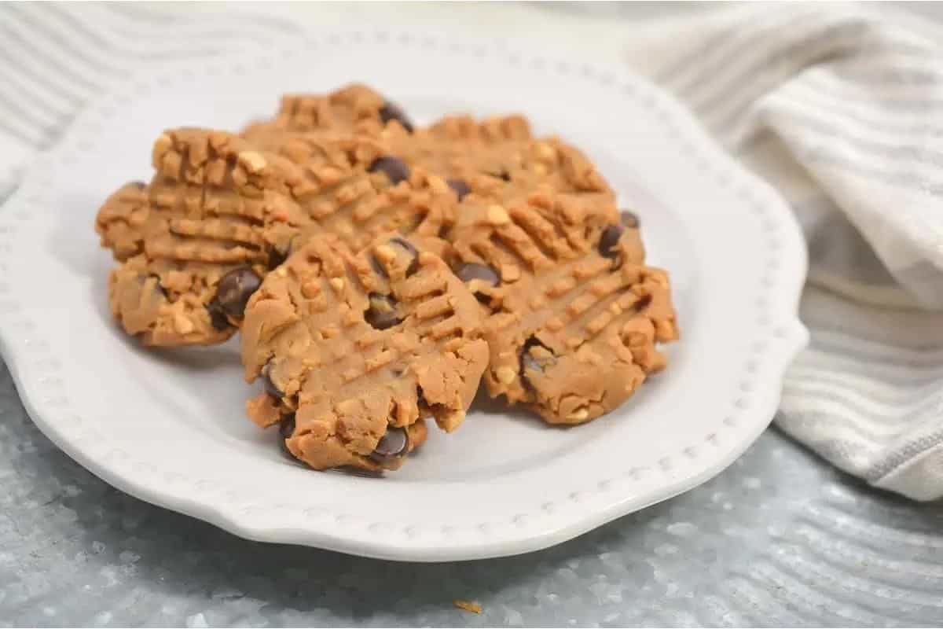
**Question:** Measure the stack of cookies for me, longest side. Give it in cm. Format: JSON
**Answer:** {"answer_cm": 15.0}

